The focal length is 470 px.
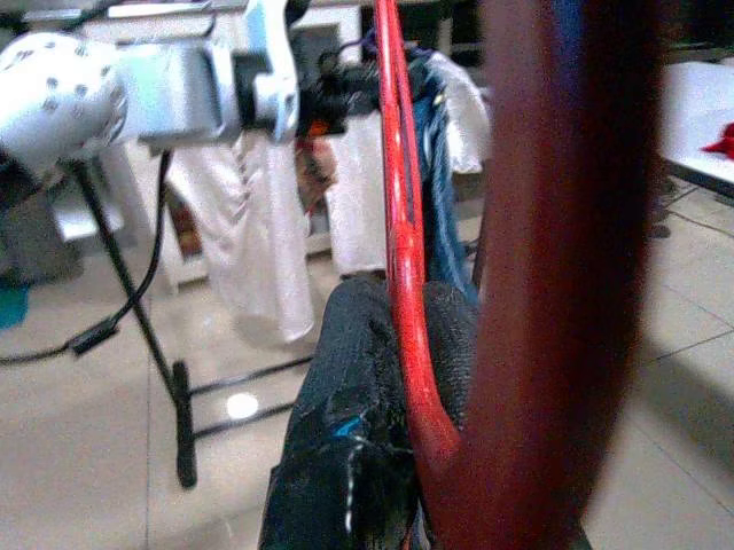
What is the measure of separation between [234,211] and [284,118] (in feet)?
2.564

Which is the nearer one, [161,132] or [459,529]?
[459,529]

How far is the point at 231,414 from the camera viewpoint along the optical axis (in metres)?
1.139

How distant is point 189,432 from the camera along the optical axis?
1093 millimetres

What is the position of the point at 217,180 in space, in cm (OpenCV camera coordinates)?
(-32.7, -19.4, 100.9)

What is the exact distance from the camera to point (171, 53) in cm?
25.6

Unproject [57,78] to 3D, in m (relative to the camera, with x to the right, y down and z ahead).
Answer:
(-0.153, -0.095, 0.229)

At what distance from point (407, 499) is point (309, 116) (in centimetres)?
27.3

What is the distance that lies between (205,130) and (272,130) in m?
0.039

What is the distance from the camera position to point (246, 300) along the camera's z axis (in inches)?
42.94

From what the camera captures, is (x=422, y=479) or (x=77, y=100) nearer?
(x=422, y=479)

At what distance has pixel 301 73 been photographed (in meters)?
0.289

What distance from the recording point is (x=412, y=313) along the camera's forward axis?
0.232ft

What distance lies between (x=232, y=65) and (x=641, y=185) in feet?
0.885

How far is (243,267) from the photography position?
1.037 metres

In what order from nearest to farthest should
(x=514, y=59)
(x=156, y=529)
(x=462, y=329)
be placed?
(x=514, y=59), (x=462, y=329), (x=156, y=529)

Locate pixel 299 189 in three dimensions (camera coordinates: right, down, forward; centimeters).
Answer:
(-12.9, -15.2, 88.5)

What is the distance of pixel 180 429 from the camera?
110.1 centimetres

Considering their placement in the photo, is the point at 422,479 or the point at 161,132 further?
the point at 161,132

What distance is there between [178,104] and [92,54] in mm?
46

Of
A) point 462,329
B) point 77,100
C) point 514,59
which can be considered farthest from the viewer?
point 77,100

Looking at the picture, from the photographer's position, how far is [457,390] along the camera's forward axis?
63 mm

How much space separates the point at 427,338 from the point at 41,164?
0.252 m
